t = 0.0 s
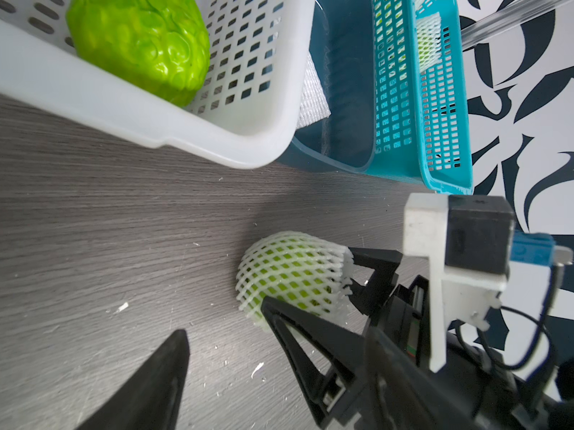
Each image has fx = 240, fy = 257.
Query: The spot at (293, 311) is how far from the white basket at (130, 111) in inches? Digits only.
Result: 5.4
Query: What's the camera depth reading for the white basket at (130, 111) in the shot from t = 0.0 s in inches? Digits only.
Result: 2.8
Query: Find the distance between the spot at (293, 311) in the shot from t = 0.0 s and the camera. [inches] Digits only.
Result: 6.3
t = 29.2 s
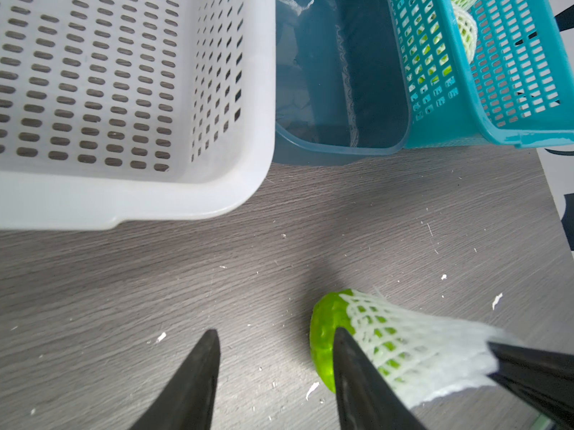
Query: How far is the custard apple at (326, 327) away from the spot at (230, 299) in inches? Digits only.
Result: 3.0
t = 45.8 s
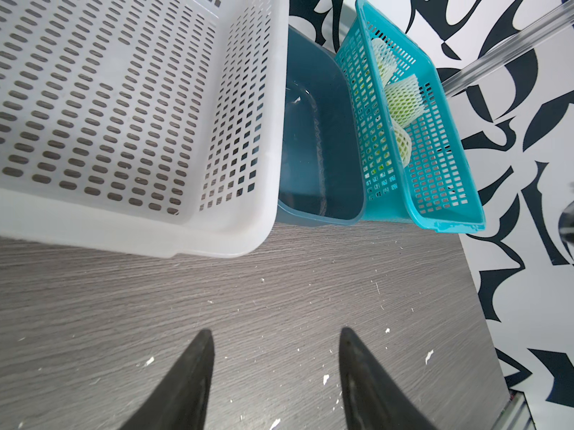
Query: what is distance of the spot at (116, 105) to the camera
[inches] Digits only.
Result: 8.3
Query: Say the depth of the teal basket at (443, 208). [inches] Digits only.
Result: 18.9
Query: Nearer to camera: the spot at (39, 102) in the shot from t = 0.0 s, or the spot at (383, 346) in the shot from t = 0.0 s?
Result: spot at (39, 102) in the shot from t = 0.0 s
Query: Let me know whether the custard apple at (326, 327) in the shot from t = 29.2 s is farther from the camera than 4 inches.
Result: Yes
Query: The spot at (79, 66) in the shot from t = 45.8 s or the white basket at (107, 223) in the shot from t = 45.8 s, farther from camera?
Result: spot at (79, 66) in the shot from t = 45.8 s
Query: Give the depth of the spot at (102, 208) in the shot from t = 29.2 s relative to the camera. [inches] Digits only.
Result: 3.1
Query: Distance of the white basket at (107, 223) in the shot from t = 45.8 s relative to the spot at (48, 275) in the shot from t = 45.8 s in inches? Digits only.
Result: 4.2
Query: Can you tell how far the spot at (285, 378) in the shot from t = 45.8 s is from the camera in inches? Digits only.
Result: 10.0
